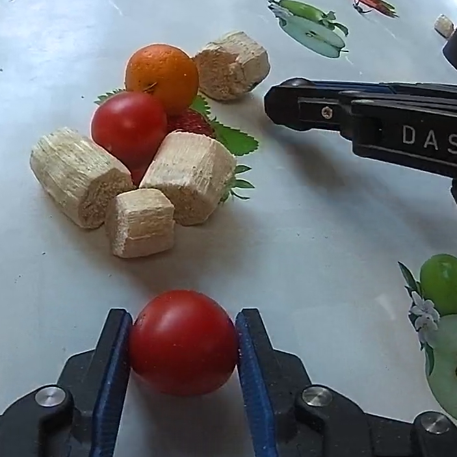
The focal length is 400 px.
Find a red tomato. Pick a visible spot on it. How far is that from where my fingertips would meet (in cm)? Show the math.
Where the fingertips would meet: pixel (181, 321), depth: about 13.1 cm
Red tomato: pixel (182, 337), depth: about 10.5 cm
Forward = object depth - fingertip depth = 10.5 - 13.1 = -2.6 cm
Right of the fingertips: about 0.0 cm
Down from the fingertips: about -0.2 cm
Distance = sqrt(forward^2 + right^2 + down^2) = sqrt((-2.6)^2 + 0.0^2 + (-0.2)^2) = 2.6 cm
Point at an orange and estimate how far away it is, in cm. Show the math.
Location: (160, 71)
Opposite edges: (131, 55), (196, 96)
Apparent span = sqrt((196 - 131)^2 + (96 - 55)^2) = 77 px
Physical span: about 3.6 cm
Distance from the camera = focal length * physical span / apparent span = 400 * 3.6 / 77 = 18.7 cm
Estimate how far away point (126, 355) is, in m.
0.107
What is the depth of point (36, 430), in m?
0.067
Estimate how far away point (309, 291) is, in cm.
15.8
